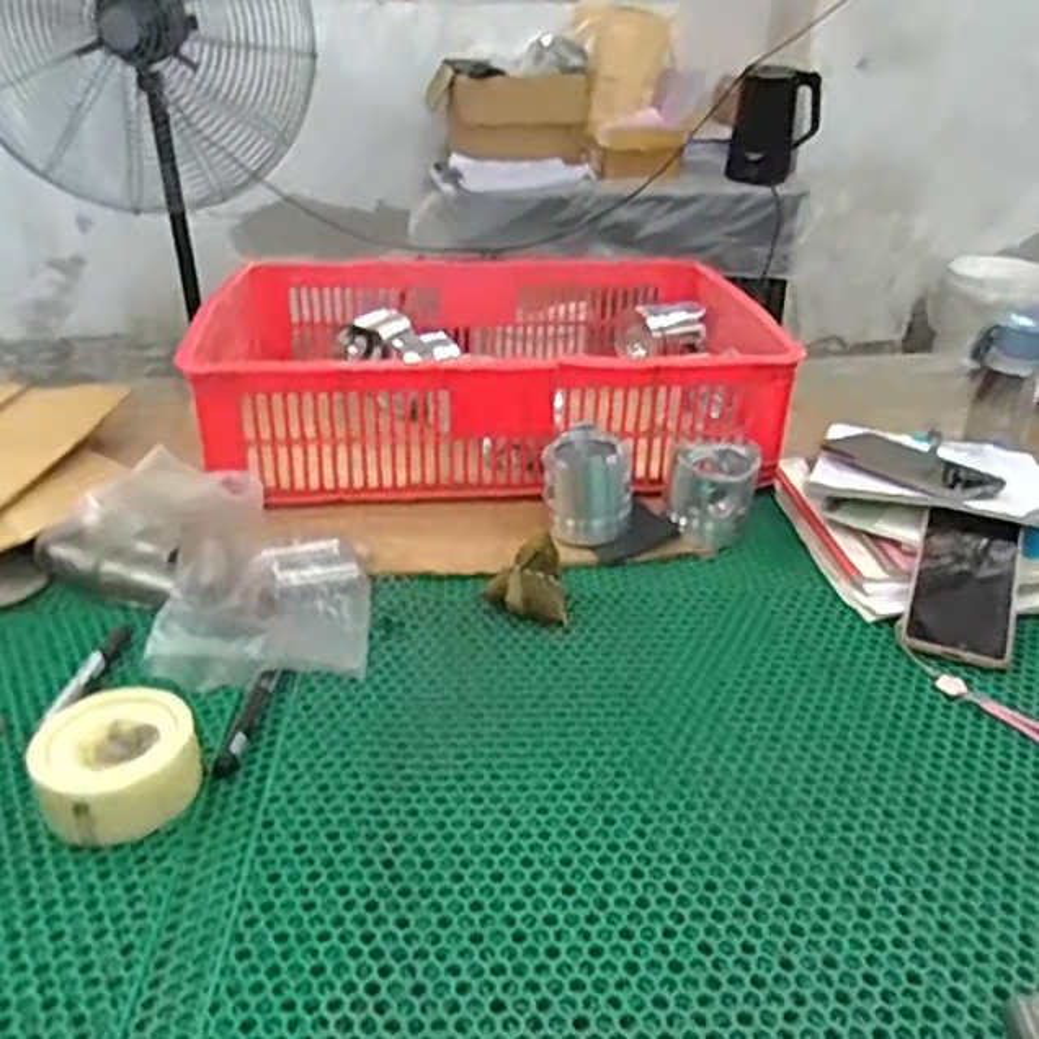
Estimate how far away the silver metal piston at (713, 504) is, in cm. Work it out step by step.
Opposite edges: (713, 441), (713, 554)
True size ≈ 11.0 cm
Size in pixels = 554 - 441 = 113 px
Focal length ≈ 950 px
Depth = focal length · true size / size in pixels = 950 · 11.0 / 113 = 92.5 cm
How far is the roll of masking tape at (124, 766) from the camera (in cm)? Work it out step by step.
Opposite edges: (25, 766), (202, 766)
True size ≈ 11.3 cm
Size in pixels = 202 - 25 = 177 px
Depth = focal length · true size / size in pixels = 950 · 11.3 / 177 = 60.6 cm
